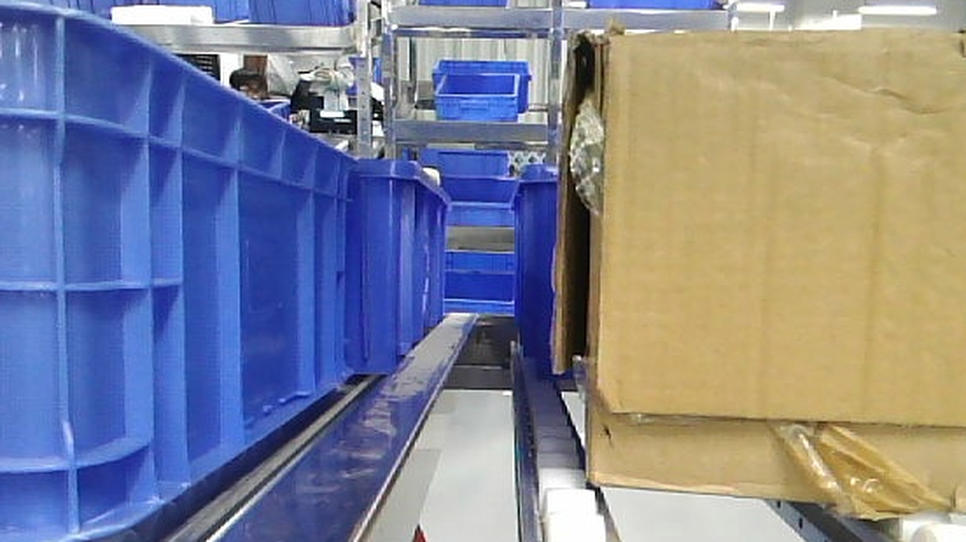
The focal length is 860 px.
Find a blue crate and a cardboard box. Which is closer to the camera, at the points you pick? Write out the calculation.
Blue crate: at (121, 273), depth ≈ 28.7 cm
Cardboard box: at (819, 221), depth ≈ 35.0 cm
Comparison: 28.7 < 35.0
Closer to the camera: blue crate
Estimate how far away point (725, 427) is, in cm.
37.2
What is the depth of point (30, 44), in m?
0.24
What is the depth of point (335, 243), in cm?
59.8
